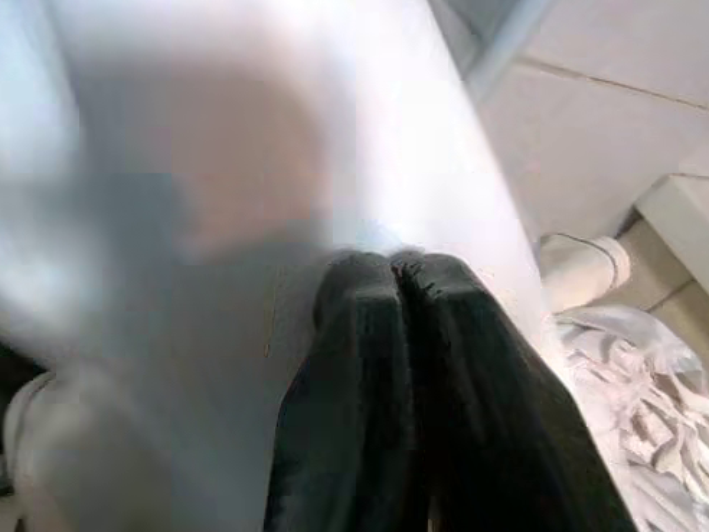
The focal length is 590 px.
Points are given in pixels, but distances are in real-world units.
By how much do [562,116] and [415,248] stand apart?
0.637 ft

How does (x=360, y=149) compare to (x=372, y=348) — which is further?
(x=360, y=149)

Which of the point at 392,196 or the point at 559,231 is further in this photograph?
the point at 559,231

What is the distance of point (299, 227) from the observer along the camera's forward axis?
0.323 ft

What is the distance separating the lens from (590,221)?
37.4cm

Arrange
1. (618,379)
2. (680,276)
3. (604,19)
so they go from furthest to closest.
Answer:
1. (680,276)
2. (618,379)
3. (604,19)

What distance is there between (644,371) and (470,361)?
0.305 m

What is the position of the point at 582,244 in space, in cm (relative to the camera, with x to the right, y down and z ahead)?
(14.7, -1.4, 37.3)

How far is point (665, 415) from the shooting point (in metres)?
0.319

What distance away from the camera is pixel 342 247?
0.099 metres

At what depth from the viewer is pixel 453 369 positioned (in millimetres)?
65

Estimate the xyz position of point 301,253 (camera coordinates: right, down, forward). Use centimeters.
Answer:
(-0.9, -0.2, 9.8)

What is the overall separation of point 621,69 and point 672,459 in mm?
204

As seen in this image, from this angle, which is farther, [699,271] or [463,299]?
[699,271]

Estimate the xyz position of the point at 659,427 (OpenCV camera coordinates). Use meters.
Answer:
(0.165, 0.087, 0.318)

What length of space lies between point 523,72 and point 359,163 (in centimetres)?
19.2

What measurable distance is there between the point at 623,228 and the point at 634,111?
14.1cm

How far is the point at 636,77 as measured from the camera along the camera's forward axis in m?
0.257

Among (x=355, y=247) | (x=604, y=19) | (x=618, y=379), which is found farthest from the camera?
(x=618, y=379)

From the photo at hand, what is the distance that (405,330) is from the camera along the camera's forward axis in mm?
70

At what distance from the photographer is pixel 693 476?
12.37 inches

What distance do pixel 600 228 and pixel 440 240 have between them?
1.046 ft

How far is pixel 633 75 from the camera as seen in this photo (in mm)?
255
